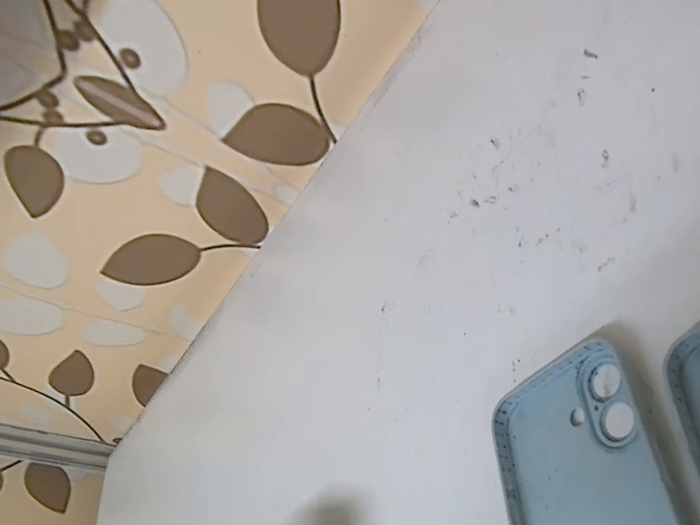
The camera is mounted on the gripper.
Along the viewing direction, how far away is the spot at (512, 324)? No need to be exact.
28 cm
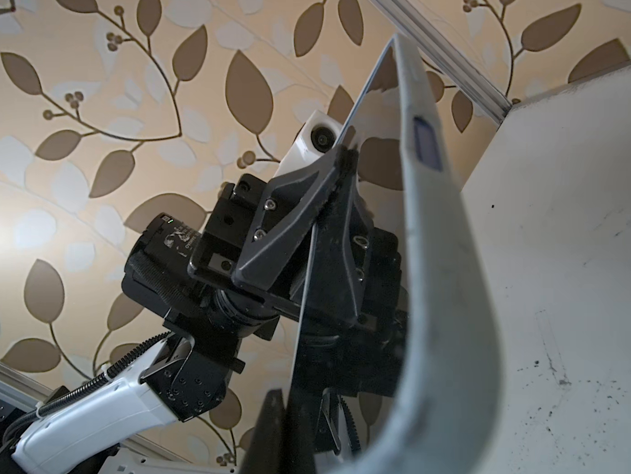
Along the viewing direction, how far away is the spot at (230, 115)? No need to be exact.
60 cm
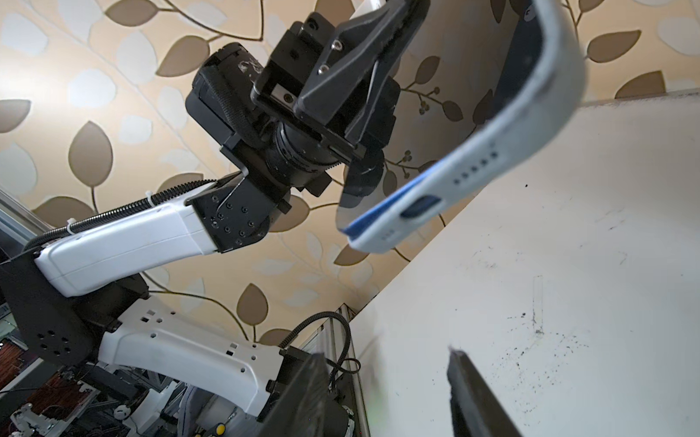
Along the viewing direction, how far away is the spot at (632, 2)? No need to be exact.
41 cm
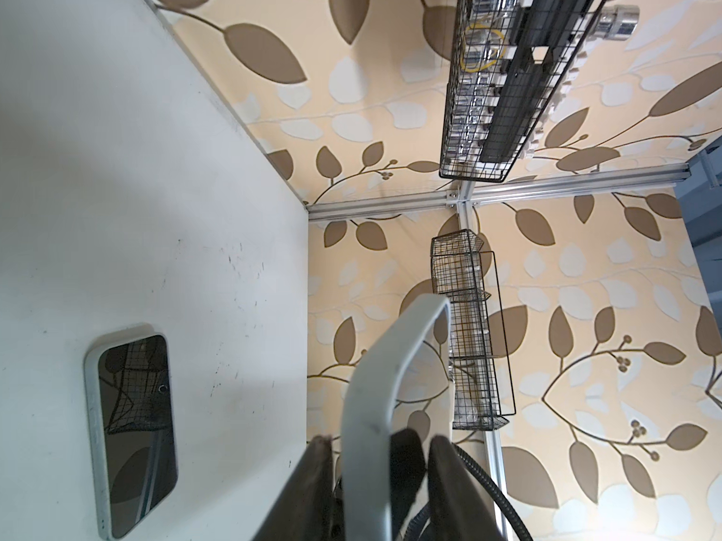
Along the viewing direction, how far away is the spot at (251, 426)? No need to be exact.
49 cm
